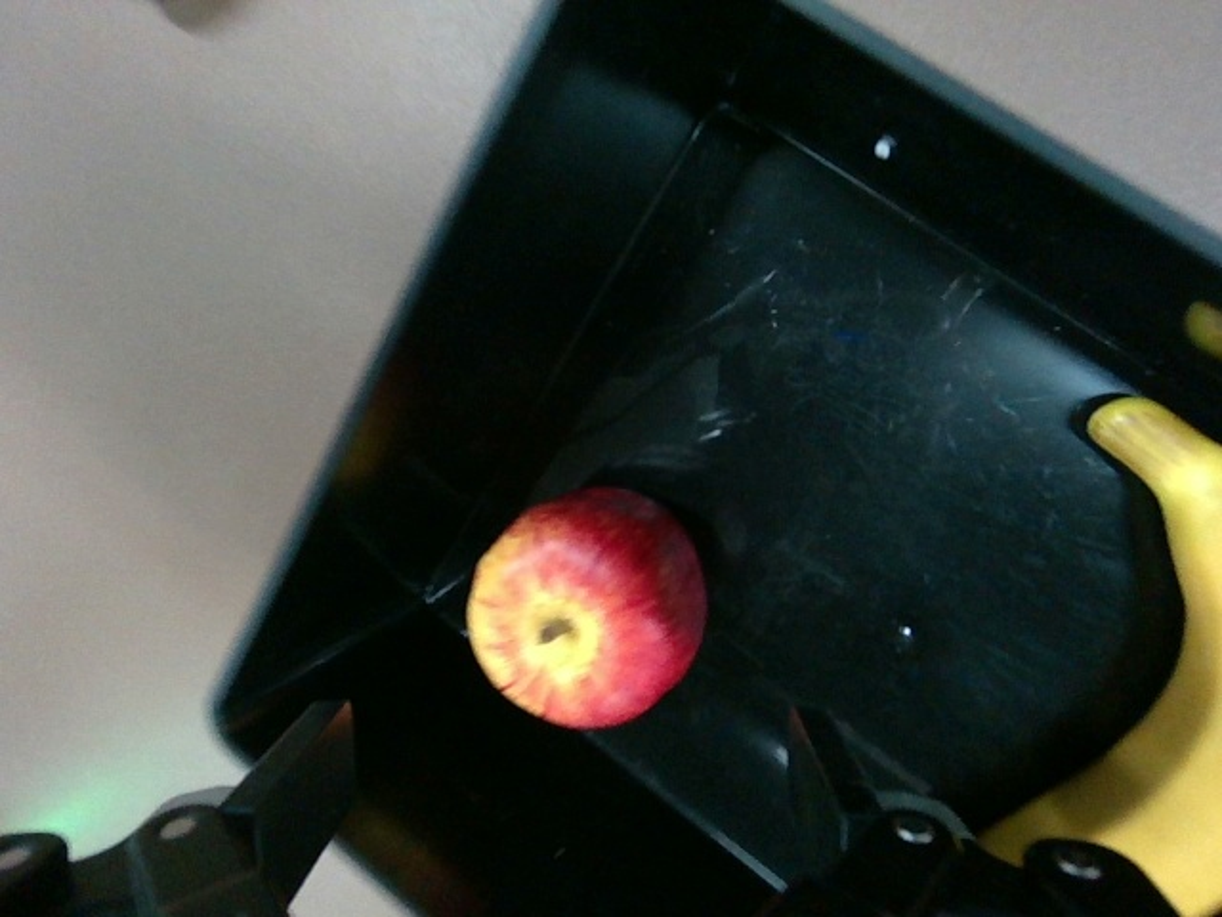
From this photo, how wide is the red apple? Around 7.5 centimetres, I'd say.
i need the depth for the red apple The depth is 20.8 centimetres.
